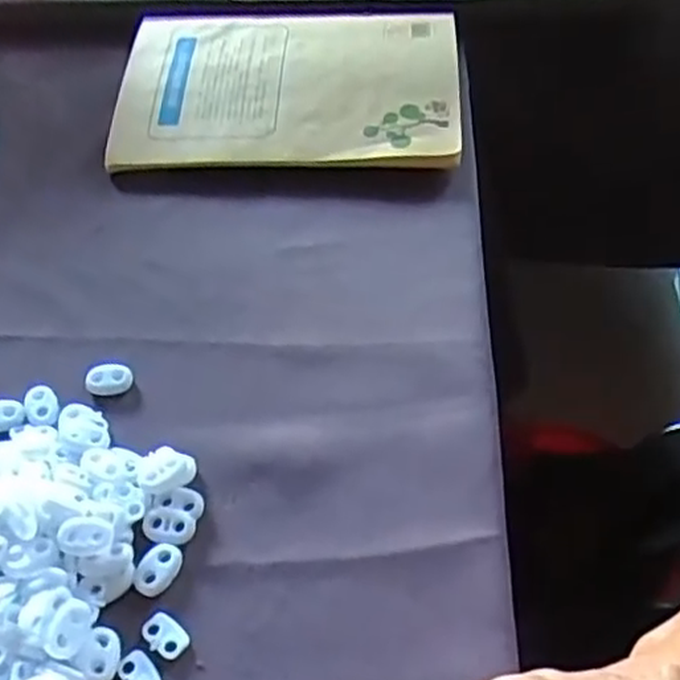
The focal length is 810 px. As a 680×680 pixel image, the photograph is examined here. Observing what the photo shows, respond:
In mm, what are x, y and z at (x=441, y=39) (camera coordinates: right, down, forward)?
(62, -186, 502)

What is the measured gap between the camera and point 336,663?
309 mm

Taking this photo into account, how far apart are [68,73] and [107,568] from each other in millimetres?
362

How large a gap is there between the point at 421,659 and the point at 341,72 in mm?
350

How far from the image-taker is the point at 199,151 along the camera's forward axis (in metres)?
0.475

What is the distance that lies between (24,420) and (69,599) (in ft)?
0.334

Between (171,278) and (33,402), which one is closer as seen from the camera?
(33,402)

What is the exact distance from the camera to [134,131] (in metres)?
0.488

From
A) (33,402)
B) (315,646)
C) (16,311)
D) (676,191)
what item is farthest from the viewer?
(676,191)

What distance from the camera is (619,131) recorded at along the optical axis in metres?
0.546

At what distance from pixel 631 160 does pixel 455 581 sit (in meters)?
0.362

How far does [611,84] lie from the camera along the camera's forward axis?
51.4cm

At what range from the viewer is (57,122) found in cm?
51.4

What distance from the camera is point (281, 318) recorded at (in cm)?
41.1

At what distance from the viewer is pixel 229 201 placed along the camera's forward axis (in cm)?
46.8

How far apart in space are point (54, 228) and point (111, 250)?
0.147 feet

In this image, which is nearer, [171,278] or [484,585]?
[484,585]

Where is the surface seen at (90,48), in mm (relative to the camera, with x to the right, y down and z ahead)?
(-173, -203, 560)

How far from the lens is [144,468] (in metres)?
0.353

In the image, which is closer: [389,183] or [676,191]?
[389,183]

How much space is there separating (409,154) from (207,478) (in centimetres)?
21.9

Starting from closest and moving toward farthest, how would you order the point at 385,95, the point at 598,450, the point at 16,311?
1. the point at 16,311
2. the point at 385,95
3. the point at 598,450

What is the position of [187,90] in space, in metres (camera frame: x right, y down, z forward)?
(-0.095, -0.155, 0.502)
